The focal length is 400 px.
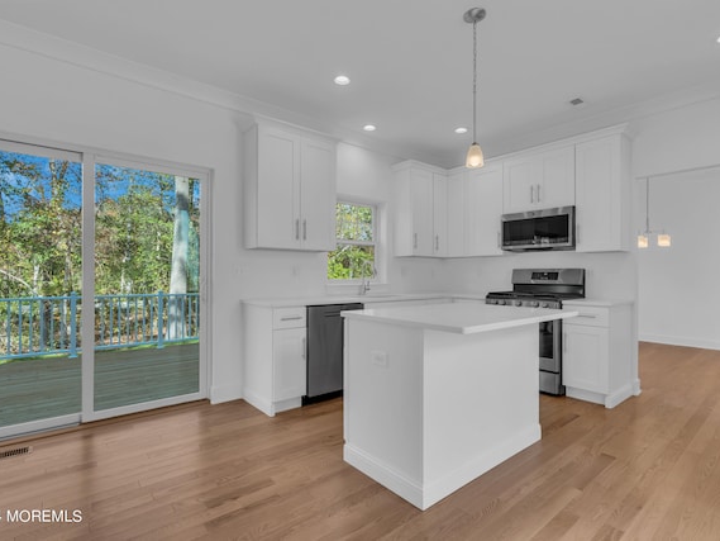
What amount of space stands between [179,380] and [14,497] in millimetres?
1547

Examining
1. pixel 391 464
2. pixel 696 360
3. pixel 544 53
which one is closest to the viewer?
pixel 391 464

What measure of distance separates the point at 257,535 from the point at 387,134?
415 centimetres

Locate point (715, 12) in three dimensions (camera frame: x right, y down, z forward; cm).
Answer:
(221, -161, 249)

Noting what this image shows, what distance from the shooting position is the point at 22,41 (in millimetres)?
2753

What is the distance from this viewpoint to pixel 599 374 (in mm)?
3552

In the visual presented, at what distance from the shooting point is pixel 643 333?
262 inches

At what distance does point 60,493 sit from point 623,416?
394 centimetres

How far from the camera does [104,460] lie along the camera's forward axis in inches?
98.8

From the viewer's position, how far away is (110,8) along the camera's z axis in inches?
99.0

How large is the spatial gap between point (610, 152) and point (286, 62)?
305 centimetres

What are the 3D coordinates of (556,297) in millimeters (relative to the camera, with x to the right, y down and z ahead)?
(2043, 276, 4165)

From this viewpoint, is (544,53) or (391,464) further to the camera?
(544,53)

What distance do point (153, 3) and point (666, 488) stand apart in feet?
13.5

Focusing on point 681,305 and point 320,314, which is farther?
point 681,305

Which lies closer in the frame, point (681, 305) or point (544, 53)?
point (544, 53)

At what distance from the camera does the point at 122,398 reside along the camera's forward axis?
11.0 ft

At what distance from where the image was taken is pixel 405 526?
6.12 ft

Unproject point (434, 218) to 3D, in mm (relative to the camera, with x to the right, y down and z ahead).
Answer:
(965, -673, 5174)

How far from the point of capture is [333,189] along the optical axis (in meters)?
4.16

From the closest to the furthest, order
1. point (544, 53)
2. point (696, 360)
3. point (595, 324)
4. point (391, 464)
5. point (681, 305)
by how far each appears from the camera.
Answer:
point (391, 464), point (544, 53), point (595, 324), point (696, 360), point (681, 305)

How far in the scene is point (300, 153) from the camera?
3891 millimetres

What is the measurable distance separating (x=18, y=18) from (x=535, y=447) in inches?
175
